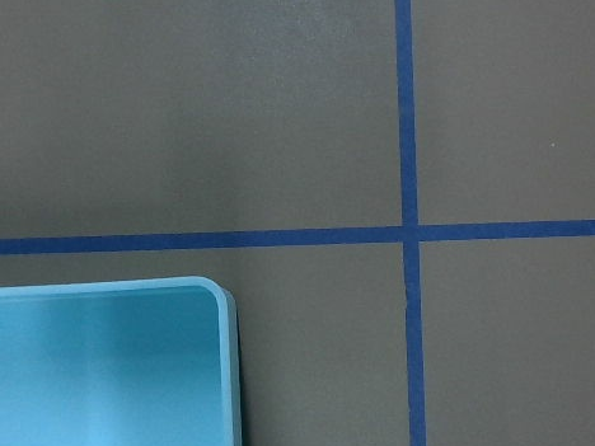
Prompt: At what distance from the camera does the spot at pixel (x=139, y=233) appear? Reply in plain English.
Response: The depth is 14.9 inches.

Prompt: How far is the spot at pixel (x=365, y=173) from where the picture was taken? Reply in plain English.
Response: Estimated at 14.9 inches.

Prompt: Camera-to-spot at pixel (x=510, y=88) range? Reply in plain English.
Response: 14.9 inches.

Prompt: For this image, is the spot at pixel (x=23, y=18) less than 8.2 inches away from the camera?
Response: no

Prompt: Camera distance of the spot at pixel (x=524, y=131)? Reply in plain English.
Response: Maybe 14.9 inches.

Prompt: How distant is the spot at pixel (x=139, y=233) from the spot at pixel (x=23, y=18)? Reply in plain English.
Response: I'd say 6.3 inches.

Prompt: Estimate the distance between the camera and the spot at pixel (x=401, y=127). Reply in plain English.
Response: That's 14.9 inches.

